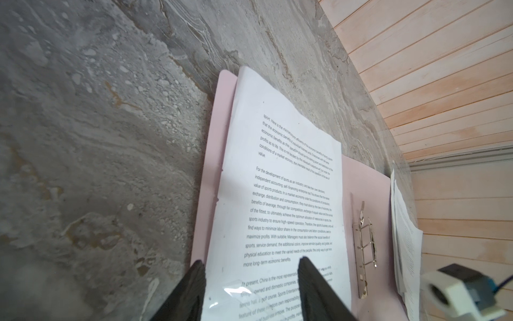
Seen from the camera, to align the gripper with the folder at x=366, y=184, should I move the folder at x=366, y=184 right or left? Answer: left
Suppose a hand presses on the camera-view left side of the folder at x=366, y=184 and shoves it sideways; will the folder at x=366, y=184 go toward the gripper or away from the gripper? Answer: away from the gripper
